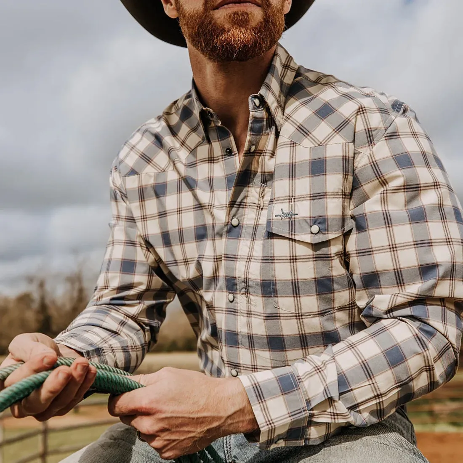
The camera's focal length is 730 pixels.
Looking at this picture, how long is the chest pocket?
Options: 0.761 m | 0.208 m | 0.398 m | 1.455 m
0.208 m

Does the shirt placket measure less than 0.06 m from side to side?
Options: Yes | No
Yes

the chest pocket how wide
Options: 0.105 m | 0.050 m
0.105 m

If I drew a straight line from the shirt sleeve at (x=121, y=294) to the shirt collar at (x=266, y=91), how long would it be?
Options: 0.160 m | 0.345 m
0.345 m

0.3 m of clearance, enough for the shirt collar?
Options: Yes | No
Yes

